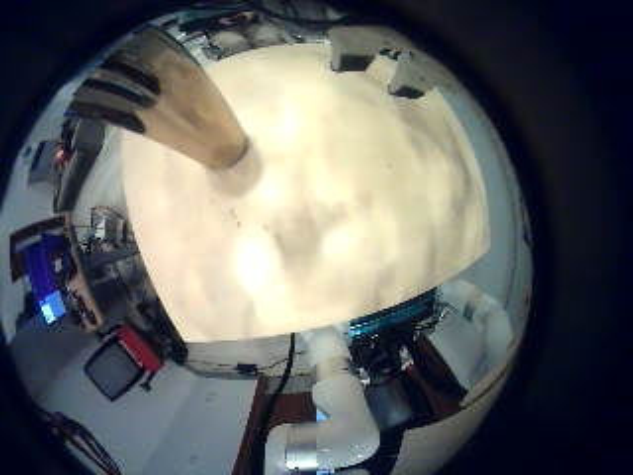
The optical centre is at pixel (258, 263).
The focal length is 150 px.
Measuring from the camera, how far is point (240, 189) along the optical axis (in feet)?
0.868

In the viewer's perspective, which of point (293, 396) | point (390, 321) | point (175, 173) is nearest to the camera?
point (175, 173)

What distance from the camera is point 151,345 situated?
1110 millimetres

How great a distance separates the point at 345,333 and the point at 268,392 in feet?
5.166

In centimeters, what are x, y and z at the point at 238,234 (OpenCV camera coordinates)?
(-4.5, -5.8, 29.1)

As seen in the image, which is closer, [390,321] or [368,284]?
[368,284]

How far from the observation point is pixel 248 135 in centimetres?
23.0

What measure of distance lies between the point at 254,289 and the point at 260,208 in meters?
0.171

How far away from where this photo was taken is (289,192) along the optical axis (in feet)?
0.829

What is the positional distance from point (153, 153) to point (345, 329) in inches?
26.82

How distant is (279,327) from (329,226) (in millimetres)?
254

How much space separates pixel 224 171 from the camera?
0.258 metres

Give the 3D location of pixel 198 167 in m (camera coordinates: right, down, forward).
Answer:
(-0.131, -0.203, 0.263)

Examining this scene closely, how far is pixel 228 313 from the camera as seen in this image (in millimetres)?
354

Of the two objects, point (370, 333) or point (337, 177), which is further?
point (370, 333)

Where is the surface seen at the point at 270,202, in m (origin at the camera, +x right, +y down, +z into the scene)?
(0.017, -0.113, 0.264)

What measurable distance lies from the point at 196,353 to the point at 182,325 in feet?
4.962

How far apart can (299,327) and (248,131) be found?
44.2 centimetres

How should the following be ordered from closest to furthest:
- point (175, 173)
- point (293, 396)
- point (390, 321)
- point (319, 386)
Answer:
point (319, 386) < point (175, 173) < point (390, 321) < point (293, 396)

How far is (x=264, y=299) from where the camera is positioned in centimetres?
32.5

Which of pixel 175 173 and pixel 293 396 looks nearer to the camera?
pixel 175 173

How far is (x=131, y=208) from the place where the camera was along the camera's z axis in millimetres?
316

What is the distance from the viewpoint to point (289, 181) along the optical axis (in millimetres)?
247
